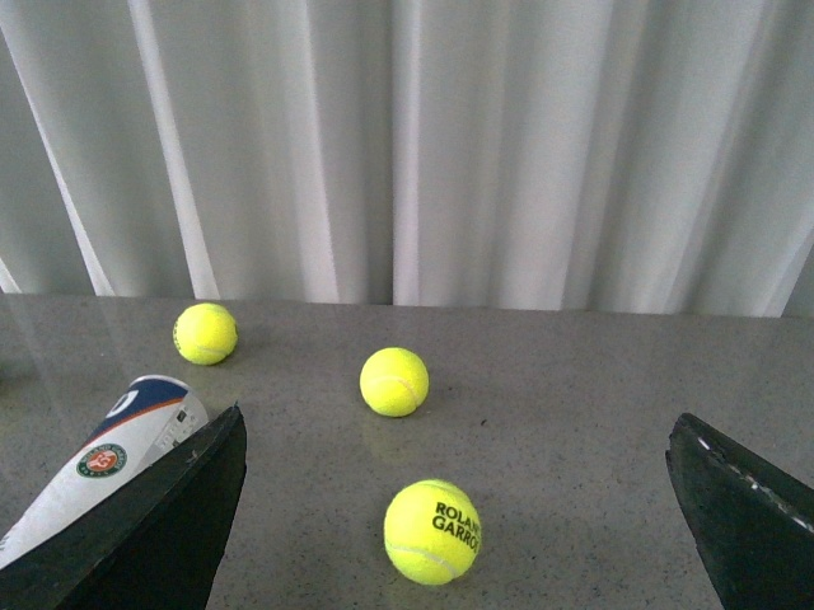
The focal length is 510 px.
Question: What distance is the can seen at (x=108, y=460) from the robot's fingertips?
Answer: 0.355m in a straight line.

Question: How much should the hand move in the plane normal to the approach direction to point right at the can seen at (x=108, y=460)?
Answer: It's 0.224m left and 0.205m down in the gripper's frame.

